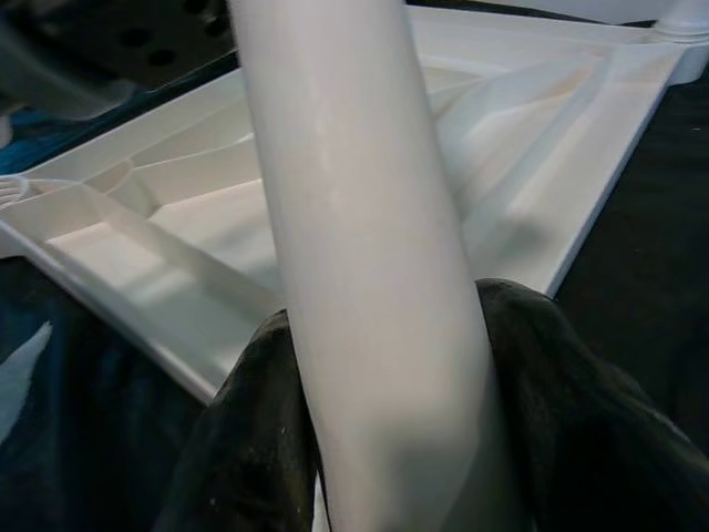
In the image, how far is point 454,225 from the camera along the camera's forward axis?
0.244 ft

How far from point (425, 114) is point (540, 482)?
5.8 cm

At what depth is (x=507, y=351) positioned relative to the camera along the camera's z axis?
2.71 inches

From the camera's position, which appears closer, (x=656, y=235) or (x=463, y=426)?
(x=463, y=426)

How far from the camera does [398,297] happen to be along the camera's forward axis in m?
0.064

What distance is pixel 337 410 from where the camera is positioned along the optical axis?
0.066 metres

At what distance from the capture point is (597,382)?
58 millimetres

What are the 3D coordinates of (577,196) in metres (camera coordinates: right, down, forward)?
(0.121, -0.034, 0.244)

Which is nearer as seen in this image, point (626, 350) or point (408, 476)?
point (408, 476)

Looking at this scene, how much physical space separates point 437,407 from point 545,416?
0.014 m

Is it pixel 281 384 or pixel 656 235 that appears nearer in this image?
pixel 281 384

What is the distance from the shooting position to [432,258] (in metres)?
0.067

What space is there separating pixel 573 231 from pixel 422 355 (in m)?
0.191

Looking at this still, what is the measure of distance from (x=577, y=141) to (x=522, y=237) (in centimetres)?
10.2

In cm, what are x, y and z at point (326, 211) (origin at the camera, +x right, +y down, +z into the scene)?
(-0.4, -0.7, 6.7)

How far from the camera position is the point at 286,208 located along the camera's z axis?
0.071 meters

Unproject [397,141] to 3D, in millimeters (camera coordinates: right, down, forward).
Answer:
(6, -18, 68)

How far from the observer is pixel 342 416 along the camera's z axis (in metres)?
0.065

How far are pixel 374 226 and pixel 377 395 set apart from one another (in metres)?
0.024

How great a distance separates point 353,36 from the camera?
6.8cm

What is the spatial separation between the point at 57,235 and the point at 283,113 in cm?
24.1
